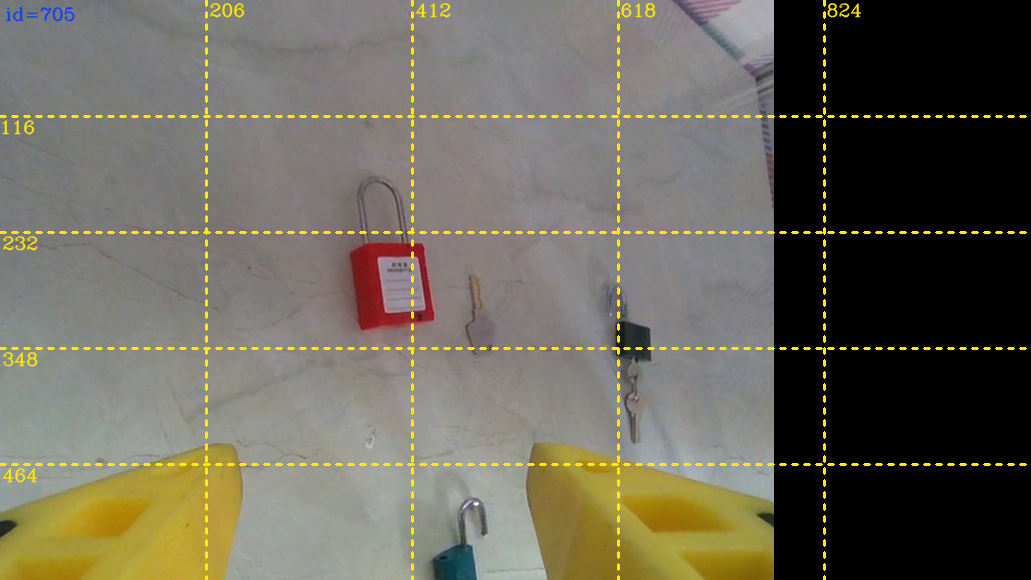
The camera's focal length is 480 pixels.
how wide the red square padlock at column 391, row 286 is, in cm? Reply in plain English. Roughly 4.0 cm.
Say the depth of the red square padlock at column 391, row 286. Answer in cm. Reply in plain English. I'd estimate 25.4 cm.
